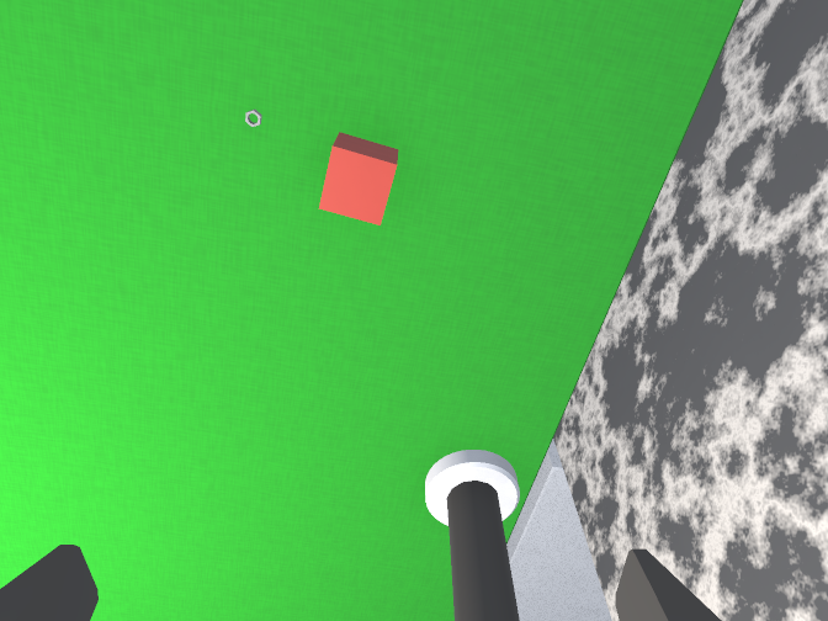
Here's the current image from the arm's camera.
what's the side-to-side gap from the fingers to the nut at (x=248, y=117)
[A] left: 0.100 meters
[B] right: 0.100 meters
[A] left: 0.100 meters
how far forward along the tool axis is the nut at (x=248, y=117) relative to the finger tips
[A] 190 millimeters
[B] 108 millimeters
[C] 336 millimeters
[C] 336 millimeters
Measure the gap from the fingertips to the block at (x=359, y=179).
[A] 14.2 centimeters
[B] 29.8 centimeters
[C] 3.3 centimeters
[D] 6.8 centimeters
[B] 29.8 centimeters
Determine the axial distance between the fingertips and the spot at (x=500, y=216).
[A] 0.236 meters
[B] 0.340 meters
[B] 0.340 meters
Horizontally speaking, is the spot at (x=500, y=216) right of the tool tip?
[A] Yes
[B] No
[A] Yes
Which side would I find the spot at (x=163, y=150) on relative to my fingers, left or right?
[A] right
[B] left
[B] left
